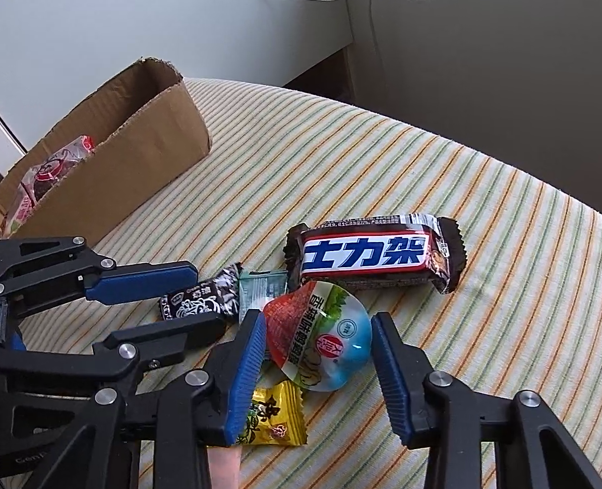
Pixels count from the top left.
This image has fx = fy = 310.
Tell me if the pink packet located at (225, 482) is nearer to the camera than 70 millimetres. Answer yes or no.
No.
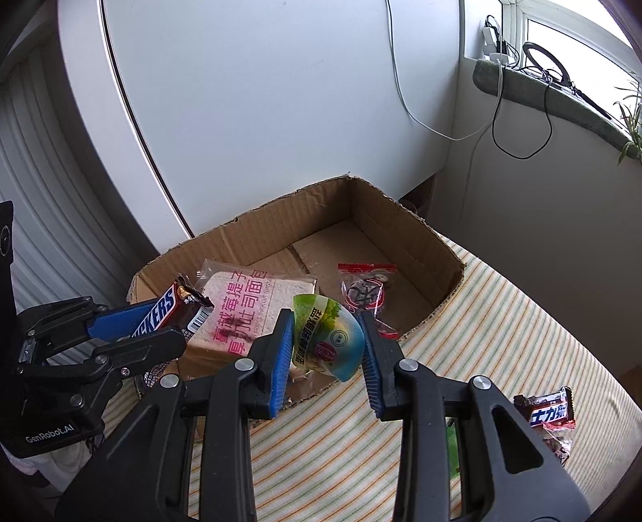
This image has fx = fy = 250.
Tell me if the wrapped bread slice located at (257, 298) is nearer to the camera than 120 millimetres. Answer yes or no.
No.
